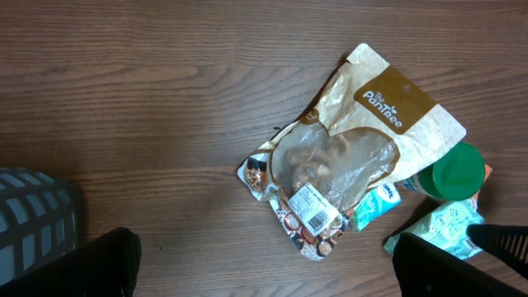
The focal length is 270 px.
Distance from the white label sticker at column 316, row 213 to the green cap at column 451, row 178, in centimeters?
15.1 cm
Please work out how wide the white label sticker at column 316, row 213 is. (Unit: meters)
0.048 m
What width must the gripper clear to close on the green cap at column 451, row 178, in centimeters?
6.8 cm
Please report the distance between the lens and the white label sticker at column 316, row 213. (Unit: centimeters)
29.1 cm
